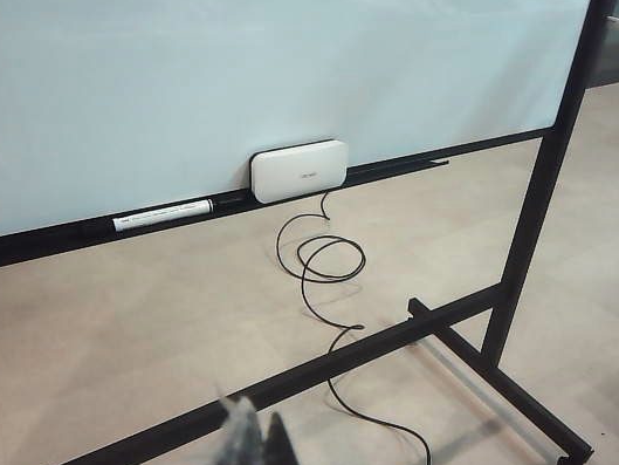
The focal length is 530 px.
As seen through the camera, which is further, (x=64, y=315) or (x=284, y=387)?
(x=64, y=315)

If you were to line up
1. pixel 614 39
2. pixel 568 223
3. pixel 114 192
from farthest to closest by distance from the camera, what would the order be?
pixel 614 39 → pixel 568 223 → pixel 114 192

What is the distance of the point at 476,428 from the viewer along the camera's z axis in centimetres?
120.4

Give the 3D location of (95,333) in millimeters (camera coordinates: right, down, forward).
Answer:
(-566, 266, 1421)

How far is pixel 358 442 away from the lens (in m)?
1.162

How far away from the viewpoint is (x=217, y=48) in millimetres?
544

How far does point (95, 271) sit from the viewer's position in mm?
1653

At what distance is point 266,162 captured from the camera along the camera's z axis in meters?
0.616

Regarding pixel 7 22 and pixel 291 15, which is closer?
pixel 7 22

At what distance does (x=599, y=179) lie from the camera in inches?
94.27

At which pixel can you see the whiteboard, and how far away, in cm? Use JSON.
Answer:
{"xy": [220, 41], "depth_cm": 54.3}

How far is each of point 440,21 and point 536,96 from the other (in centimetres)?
26.6

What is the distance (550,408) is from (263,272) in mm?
872

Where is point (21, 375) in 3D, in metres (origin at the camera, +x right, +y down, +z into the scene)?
(-0.687, 0.341, 1.288)

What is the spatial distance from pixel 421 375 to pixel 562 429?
34.5 cm

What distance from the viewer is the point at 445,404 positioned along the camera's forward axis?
1.255 meters

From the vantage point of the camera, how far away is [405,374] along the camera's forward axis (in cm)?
133.2

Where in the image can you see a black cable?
(325,278)

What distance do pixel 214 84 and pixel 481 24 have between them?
387 mm
